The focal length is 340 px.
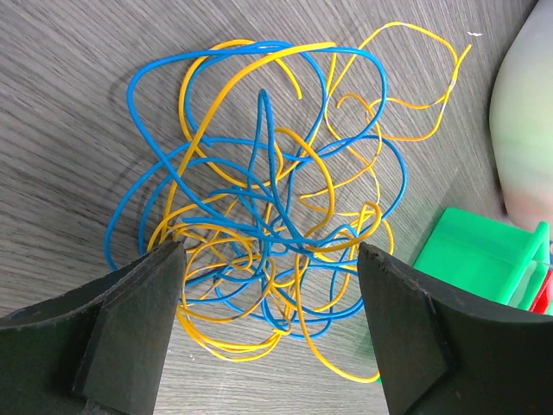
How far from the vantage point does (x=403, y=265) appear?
11.4 centimetres

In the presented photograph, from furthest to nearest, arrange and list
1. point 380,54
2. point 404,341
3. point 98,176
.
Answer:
point 380,54, point 98,176, point 404,341

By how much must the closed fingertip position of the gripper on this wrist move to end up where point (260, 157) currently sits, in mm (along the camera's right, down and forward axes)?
(-5, -43, 17)

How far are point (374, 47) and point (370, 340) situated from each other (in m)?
0.25

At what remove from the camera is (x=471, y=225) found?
0.30 meters

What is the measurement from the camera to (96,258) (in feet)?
0.43

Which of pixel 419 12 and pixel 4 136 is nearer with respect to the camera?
pixel 4 136

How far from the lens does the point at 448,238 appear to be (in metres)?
0.31

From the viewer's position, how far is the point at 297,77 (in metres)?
0.17

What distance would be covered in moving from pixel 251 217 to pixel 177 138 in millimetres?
57

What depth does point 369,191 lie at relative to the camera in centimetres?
23.4

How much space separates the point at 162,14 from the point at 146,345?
0.11 metres

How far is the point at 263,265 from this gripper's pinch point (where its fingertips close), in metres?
0.02

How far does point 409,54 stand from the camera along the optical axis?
0.700 ft

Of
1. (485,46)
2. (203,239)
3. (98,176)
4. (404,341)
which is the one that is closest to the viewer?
(404,341)

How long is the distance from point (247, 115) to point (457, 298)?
112mm

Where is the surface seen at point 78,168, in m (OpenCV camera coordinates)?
(-0.070, -0.015, 0.118)

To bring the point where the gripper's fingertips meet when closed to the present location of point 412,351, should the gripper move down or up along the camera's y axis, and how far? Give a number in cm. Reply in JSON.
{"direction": "down", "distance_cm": 2.0}

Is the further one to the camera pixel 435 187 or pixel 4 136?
pixel 435 187

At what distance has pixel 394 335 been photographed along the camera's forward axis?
0.10 meters

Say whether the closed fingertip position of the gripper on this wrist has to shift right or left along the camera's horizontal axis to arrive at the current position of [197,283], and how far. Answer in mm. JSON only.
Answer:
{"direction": "left", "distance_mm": 36}

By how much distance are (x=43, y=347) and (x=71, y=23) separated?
0.317ft

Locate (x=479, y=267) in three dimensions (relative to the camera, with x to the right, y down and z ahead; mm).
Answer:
(171, 49, 284)

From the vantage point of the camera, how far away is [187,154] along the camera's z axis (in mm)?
128

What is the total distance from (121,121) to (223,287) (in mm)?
96

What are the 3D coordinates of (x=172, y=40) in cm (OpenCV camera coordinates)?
(-3.9, -6.2, 12.4)

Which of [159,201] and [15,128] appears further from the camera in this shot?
[159,201]
